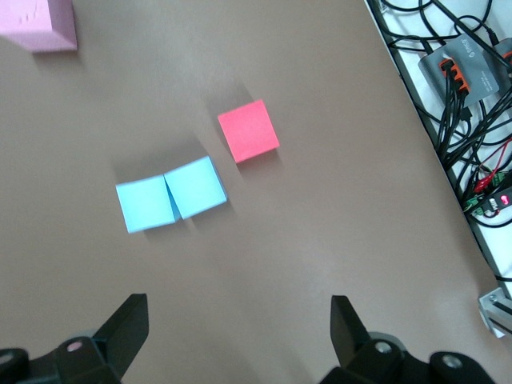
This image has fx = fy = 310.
Input: Which side of the fingers is the light blue block at (194, 183) on, and how far over? [m] A rough figure will do.
Output: 0.07 m left.
Input: How far am I from the pink block at (246, 126), measured at the fingertips? [m] A rough figure will do.
Output: Looks like 0.27 m.
Input: on the wrist cam picture how far up or down is the light blue block at (194, 183) from where the fingers aim
[m] A rough figure will do.
Output: Move 0.06 m up.
Input: How far away does the light blue block at (194, 183) sit from the point where this was shot? [m] A rough figure will do.
Output: About 0.39 m.
